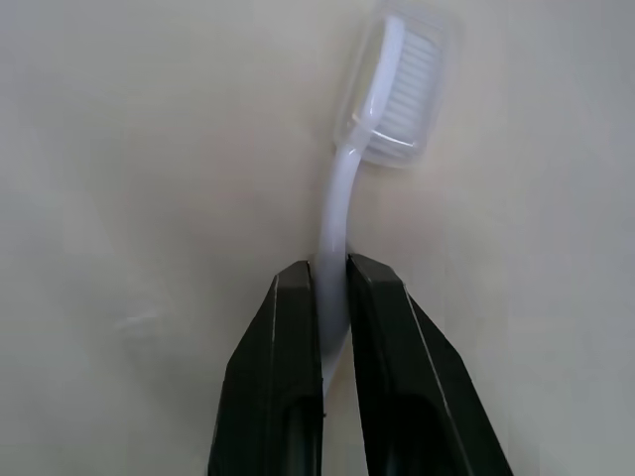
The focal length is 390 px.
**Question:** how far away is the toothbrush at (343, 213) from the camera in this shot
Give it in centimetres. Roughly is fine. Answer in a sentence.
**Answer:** The toothbrush at (343, 213) is at a depth of 9cm.

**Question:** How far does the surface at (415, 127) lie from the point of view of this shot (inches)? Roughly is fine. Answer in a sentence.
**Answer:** From the lens, the surface at (415, 127) is about 4in away.

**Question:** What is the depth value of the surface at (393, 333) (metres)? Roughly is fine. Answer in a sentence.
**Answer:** The surface at (393, 333) is at a depth of 0.06m.

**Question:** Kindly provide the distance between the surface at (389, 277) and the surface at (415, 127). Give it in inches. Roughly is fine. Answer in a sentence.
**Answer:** The vector from the surface at (389, 277) to the surface at (415, 127) has a length of 2in.

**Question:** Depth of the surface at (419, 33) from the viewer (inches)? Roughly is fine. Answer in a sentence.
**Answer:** Looking through the camera, the surface at (419, 33) is about 4in away.

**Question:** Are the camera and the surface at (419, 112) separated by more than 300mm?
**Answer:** no

